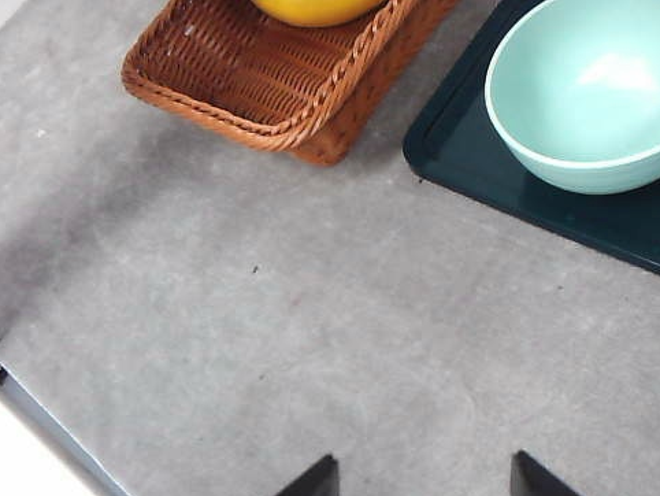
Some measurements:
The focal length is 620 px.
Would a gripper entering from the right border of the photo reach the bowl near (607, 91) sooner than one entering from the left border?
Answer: yes
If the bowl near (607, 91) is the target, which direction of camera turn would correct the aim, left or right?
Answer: right
